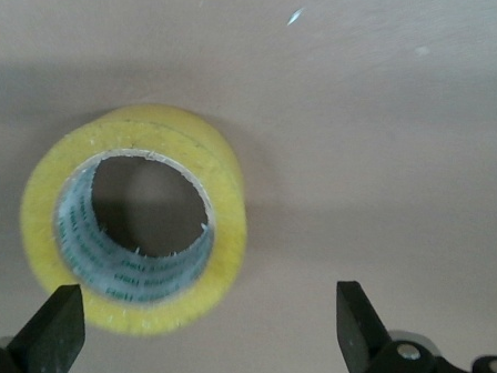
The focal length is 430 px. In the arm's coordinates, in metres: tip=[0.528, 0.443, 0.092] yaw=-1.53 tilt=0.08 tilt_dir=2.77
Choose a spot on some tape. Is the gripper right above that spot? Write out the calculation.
Tape: at (223, 198)
Going straight down, the gripper lands at: (215, 259)
Offset right in the image: about 0.004 m
Offset up in the image: about 0.029 m
Image right, in the arm's axes = (cos(yaw), sin(yaw)) = (cos(-1.53), sin(-1.53)) = (0.041, -0.999)
Image up, in the arm's axes = (-sin(yaw), cos(yaw)) = (0.999, 0.041)
Move = offset right * image right + offset up * image up = 0.004 * (0.041, -0.999) + 0.029 * (0.999, 0.041) = (0.029, -0.003) m
Goal = tip + move = (0.528, 0.443) + (0.029, -0.003) = (0.557, 0.440) m
Length of the move = sqrt(0.029^2 + (-0.003)^2) = 0.029 m
Lined up (within 0.02 m)? 0.029 >= 0.02, so no
